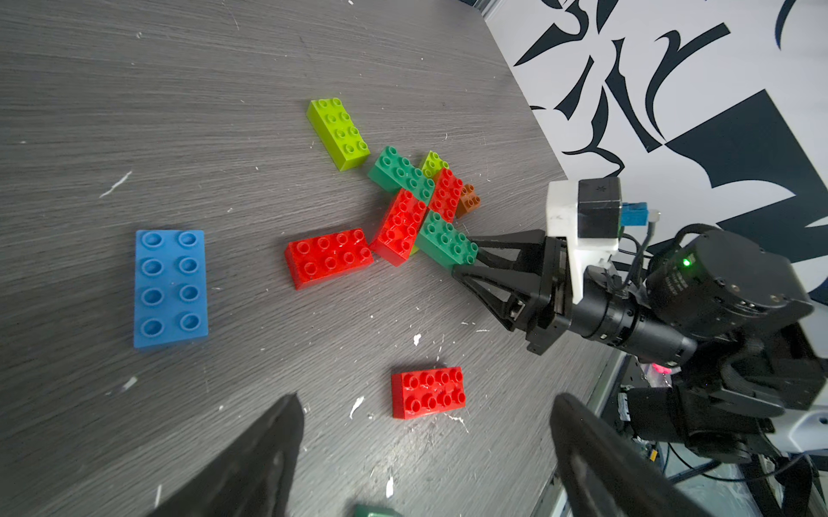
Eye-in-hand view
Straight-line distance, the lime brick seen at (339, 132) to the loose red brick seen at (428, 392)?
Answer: 23.9 cm
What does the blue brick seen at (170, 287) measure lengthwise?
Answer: 6.3 cm
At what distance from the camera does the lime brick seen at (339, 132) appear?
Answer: 28.2 cm
